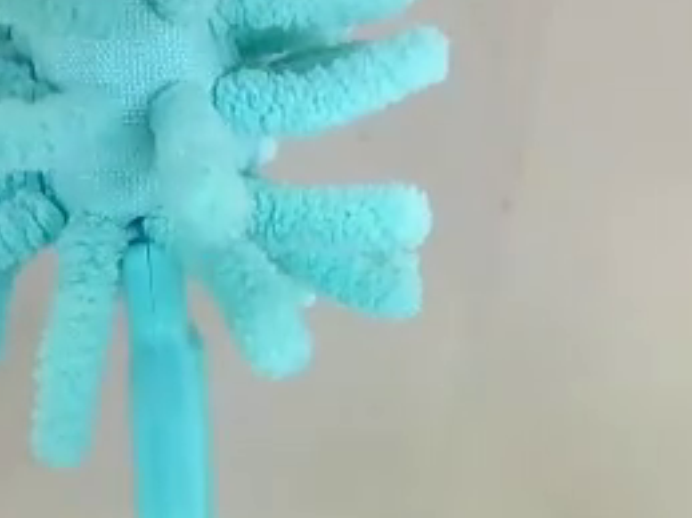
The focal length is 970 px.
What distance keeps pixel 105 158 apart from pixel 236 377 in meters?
0.302

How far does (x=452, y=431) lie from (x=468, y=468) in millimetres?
24

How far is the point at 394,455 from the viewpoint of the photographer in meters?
0.439

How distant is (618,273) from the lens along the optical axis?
477 millimetres

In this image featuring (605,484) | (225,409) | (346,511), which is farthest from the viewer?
(605,484)

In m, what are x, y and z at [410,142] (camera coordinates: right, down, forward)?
(0.028, -0.049, 0.409)

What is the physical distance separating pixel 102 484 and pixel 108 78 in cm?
31.1

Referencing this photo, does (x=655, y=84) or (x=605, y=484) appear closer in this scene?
(x=655, y=84)

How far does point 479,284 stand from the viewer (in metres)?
0.440

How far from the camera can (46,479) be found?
0.367 m

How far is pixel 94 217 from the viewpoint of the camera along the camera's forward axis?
103 mm

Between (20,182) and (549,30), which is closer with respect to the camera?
(20,182)

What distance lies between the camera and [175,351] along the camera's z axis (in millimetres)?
114

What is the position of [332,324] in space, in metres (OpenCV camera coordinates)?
(-0.005, 0.027, 0.410)

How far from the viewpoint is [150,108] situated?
0.100 metres

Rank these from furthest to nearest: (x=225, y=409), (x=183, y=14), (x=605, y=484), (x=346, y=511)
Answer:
(x=605, y=484), (x=346, y=511), (x=225, y=409), (x=183, y=14)

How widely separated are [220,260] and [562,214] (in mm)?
364

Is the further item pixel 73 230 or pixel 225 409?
pixel 225 409

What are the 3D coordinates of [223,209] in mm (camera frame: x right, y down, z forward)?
(-13, -5, 101)

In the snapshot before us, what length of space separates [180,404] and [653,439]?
450 mm

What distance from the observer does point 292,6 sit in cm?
11.1

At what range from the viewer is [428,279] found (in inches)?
16.79
